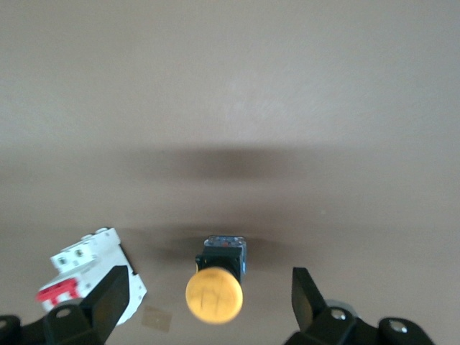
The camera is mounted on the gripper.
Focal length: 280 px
remaining fingertip advance to the yellow button in inches? Just the number.
0.7
What translation, sideways and vertical only, points the jaws at the yellow button in inches? Just the number. Count right and down as positive.
-0.1, 0.8
